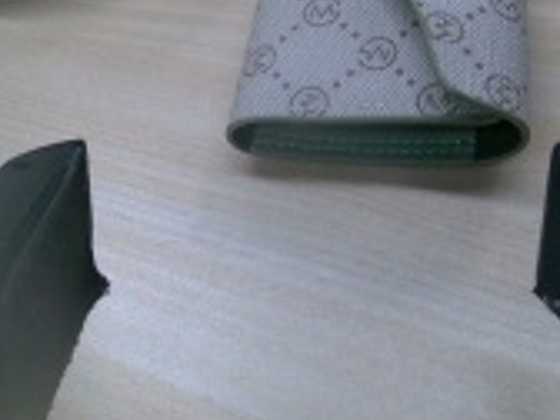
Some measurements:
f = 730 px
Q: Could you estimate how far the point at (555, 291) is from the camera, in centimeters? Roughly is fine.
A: around 10 centimeters
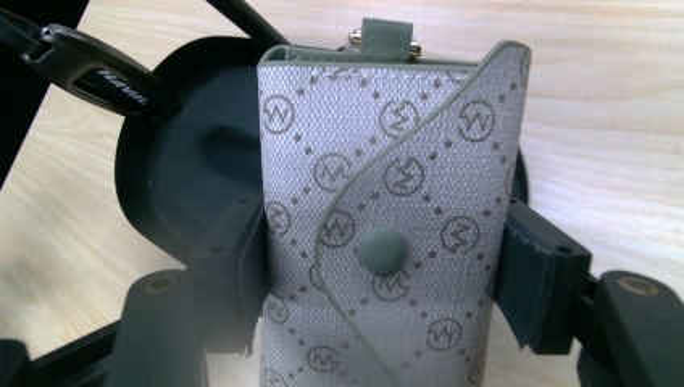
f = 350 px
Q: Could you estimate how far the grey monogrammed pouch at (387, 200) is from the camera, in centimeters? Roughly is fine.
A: around 8 centimeters
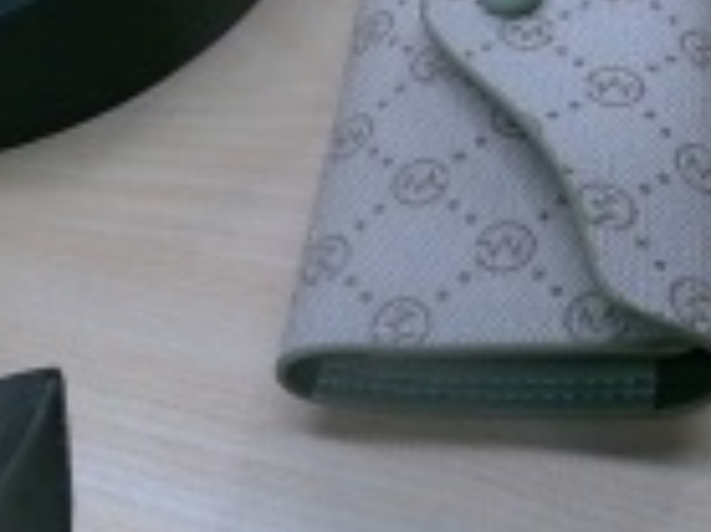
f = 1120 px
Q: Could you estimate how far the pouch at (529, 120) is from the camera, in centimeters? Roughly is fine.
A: around 16 centimeters
